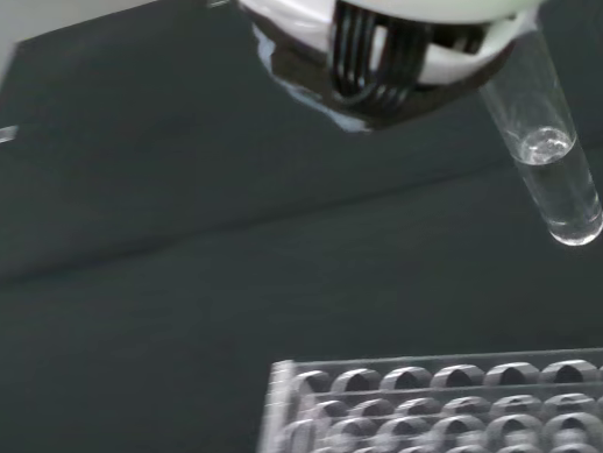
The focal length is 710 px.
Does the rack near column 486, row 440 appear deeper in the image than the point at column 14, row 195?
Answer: no
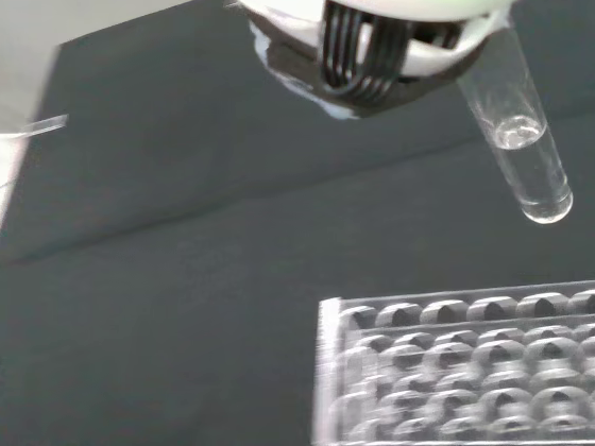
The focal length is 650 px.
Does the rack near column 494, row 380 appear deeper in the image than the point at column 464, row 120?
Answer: no
